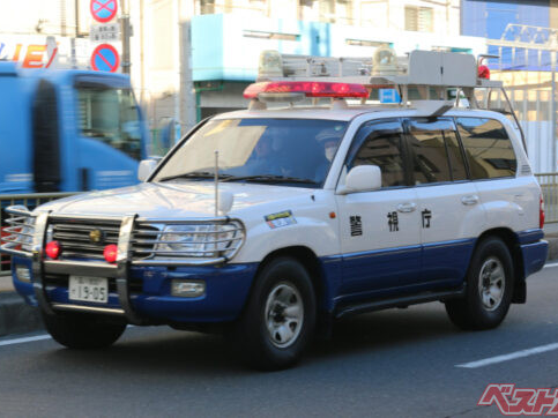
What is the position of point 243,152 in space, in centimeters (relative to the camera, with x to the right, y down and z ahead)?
(-26, -40, 767)

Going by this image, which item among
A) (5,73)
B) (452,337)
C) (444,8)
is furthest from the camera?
(444,8)

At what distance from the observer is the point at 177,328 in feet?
21.9

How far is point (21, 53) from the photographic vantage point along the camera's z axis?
75.0 ft

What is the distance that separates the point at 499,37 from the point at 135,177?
25973 mm

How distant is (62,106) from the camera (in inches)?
494

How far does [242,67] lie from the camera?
2720cm

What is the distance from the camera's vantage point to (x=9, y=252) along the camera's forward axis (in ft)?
23.6

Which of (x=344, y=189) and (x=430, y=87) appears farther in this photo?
(x=430, y=87)

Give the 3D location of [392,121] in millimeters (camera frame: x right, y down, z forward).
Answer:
(844, -651, 7961)

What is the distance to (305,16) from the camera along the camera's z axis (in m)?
29.7

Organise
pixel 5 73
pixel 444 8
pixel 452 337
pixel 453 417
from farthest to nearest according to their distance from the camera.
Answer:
1. pixel 444 8
2. pixel 5 73
3. pixel 452 337
4. pixel 453 417

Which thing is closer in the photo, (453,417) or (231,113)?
(453,417)

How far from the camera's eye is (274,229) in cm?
663

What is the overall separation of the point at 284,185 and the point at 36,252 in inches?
67.4

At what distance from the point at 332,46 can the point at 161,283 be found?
2343cm

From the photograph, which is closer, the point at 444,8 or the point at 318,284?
the point at 318,284

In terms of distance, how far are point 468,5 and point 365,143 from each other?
29.7 m

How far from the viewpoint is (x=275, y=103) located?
837cm

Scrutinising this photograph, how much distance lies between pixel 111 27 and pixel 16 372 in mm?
8801

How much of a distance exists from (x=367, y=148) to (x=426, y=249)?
914 millimetres

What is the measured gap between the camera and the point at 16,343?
8037 mm

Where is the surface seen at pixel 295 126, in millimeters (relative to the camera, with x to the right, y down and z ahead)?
(117, -596, 7704)
